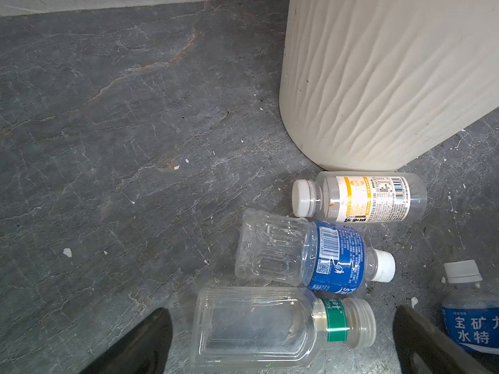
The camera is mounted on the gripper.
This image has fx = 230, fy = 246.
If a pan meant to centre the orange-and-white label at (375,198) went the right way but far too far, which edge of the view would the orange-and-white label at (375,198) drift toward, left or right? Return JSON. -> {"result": "left"}
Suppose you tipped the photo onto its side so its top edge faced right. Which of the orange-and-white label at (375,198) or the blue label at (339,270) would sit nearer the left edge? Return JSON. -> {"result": "the blue label"}
